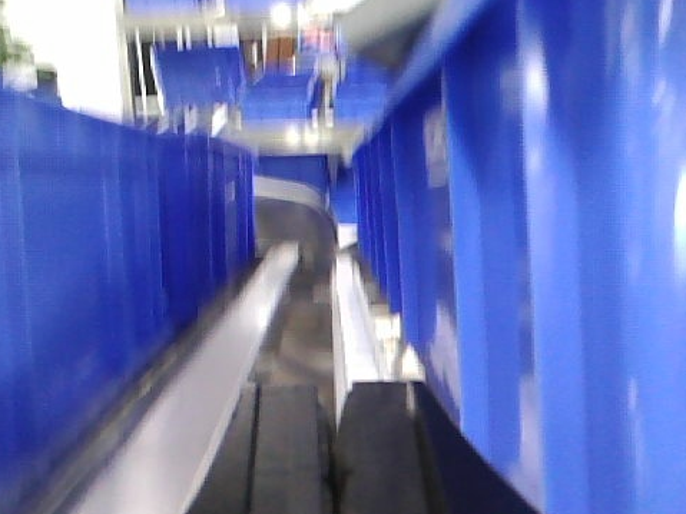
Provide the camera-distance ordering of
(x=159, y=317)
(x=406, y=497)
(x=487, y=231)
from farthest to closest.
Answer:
(x=159, y=317), (x=487, y=231), (x=406, y=497)

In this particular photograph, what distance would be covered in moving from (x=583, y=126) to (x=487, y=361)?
12.0cm

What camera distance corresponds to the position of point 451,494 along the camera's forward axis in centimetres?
8.0

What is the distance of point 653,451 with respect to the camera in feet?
0.531

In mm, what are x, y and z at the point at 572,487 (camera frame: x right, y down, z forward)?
(57, 57, 180)

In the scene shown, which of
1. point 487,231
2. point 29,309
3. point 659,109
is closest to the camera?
point 659,109

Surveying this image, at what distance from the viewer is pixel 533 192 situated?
176 mm

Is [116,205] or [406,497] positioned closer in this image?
[406,497]

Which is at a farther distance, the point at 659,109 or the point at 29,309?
the point at 29,309

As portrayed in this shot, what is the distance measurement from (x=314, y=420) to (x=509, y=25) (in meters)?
0.143

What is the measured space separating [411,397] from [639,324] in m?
0.082

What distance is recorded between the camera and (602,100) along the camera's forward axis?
0.159m

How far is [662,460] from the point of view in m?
0.161

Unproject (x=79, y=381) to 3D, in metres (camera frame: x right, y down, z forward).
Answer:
(-0.142, 0.067, 0.385)

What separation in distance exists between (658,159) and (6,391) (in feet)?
0.886

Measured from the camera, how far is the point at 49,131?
1.138ft

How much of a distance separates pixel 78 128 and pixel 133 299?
139mm

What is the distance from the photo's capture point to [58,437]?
0.353 m

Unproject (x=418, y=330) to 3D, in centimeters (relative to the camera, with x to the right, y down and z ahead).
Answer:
(4.9, 4.7, 46.2)

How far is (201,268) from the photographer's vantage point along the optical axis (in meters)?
0.686

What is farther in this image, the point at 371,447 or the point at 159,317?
the point at 159,317

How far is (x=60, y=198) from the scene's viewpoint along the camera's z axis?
1.184 feet
